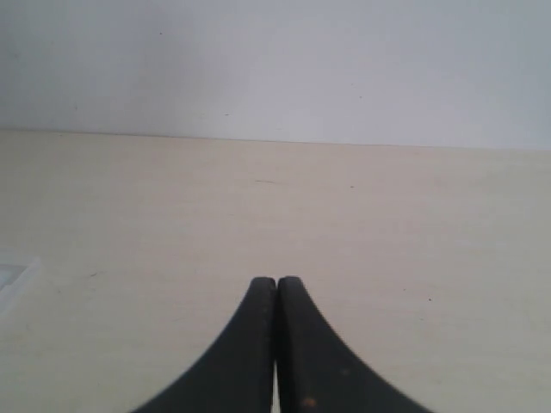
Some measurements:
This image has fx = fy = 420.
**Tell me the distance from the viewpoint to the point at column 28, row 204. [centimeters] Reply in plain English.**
The point at column 28, row 204 is at a depth of 52.0 cm.

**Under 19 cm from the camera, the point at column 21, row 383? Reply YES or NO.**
NO

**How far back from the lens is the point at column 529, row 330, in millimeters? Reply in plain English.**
Along the camera's viewing axis, the point at column 529, row 330 is 367 mm out.

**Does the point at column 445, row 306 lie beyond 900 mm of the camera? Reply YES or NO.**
NO

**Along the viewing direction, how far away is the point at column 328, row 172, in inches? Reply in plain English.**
The point at column 328, row 172 has a depth from the camera of 24.3 in.

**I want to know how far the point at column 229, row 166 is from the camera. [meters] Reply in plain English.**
From where the picture was taken, the point at column 229, row 166 is about 0.622 m away.

